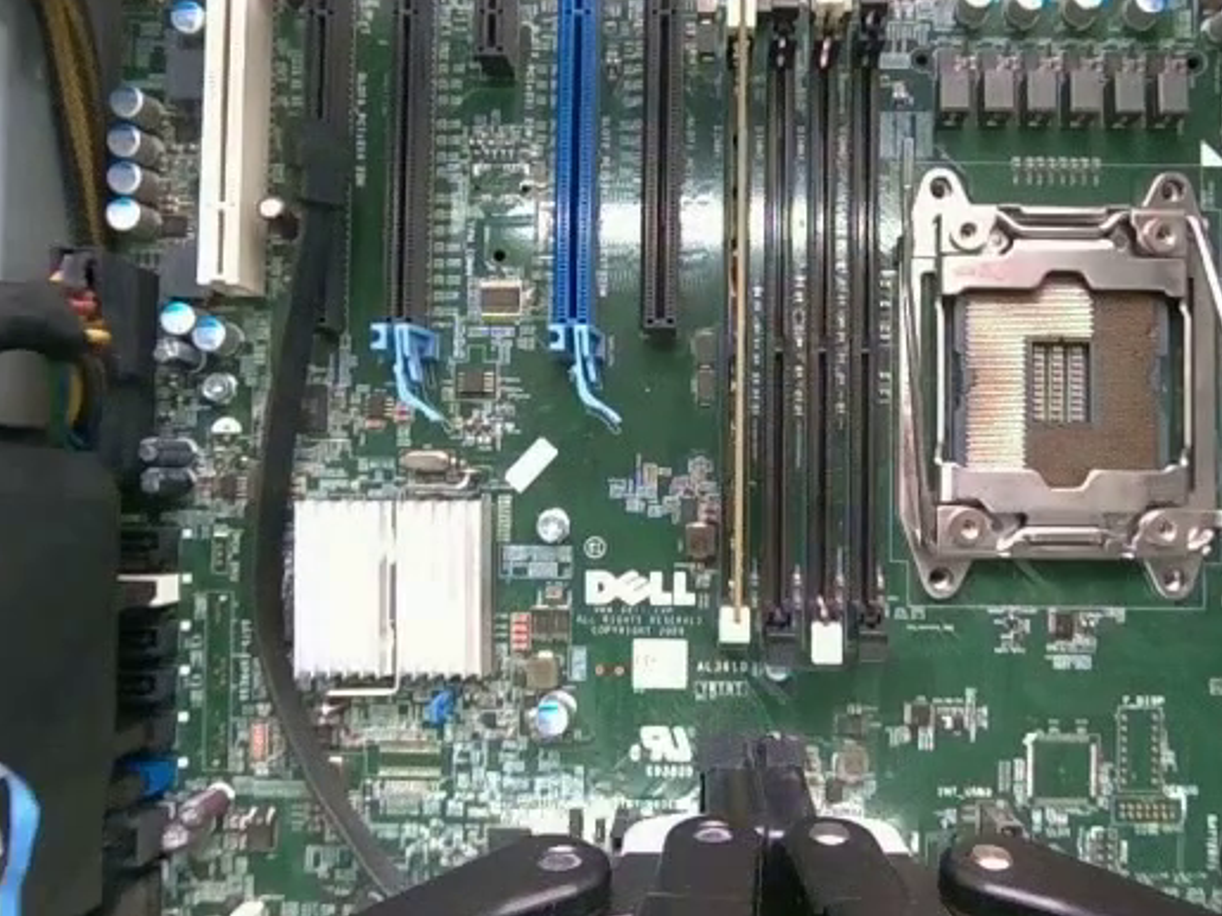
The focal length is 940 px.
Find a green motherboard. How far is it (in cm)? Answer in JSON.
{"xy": [1097, 694], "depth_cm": 22.3}
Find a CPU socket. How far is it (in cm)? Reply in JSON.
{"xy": [1054, 323], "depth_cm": 22.2}
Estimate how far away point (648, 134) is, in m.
0.219
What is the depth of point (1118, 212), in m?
0.222
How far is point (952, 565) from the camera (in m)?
0.223
